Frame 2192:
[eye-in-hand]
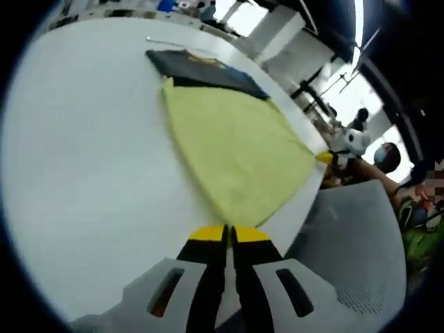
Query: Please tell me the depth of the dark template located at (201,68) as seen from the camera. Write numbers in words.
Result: Eleven inches.
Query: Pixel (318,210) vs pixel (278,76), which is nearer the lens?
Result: Pixel (318,210).
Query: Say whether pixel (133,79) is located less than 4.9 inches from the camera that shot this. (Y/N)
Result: N.
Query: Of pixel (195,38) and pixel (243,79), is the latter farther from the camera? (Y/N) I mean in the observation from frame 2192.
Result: N.
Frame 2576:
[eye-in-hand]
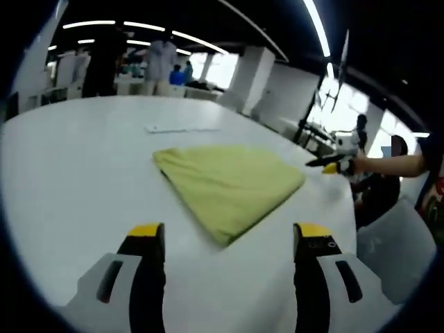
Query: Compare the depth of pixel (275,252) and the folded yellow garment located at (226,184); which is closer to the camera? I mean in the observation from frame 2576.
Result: Pixel (275,252).
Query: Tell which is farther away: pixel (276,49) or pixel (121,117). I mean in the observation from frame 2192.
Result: Pixel (276,49).
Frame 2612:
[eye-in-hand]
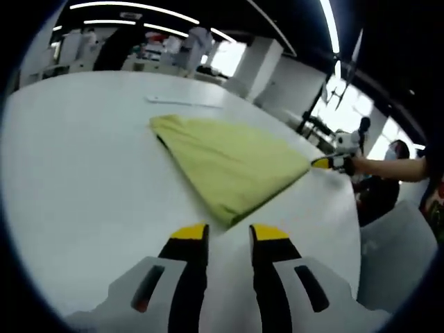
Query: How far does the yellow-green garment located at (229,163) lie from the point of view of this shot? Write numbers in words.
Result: Eight inches.
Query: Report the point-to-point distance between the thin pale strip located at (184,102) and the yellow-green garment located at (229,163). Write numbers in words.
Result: Eleven inches.
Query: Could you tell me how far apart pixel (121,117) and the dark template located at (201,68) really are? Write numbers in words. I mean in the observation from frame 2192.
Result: Nine inches.
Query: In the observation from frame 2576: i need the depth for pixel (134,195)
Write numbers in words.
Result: Seven inches.
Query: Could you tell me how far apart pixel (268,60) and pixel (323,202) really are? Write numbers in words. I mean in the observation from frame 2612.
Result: One hundred seventy-four inches.
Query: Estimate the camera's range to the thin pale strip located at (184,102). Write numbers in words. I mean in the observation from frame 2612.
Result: Sixteen inches.
